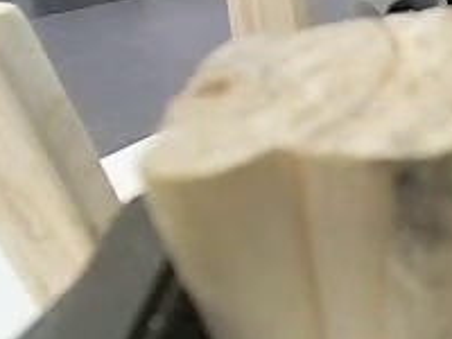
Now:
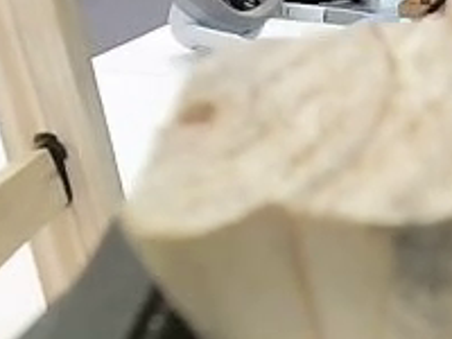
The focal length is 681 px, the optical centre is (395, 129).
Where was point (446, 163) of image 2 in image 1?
moved
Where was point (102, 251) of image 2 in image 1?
on the gripper
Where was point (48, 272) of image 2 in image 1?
hidden
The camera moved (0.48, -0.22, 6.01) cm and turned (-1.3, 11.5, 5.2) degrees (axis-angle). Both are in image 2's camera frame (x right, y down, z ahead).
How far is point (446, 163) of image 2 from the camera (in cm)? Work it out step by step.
Match in image 1: it moved, so can't triangulate
Estimated depth ≈ 5.8 cm
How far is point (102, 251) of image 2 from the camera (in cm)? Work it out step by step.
Match in image 1: it moves with the camera, so can't triangulate
Estimated depth ≈ 6.7 cm
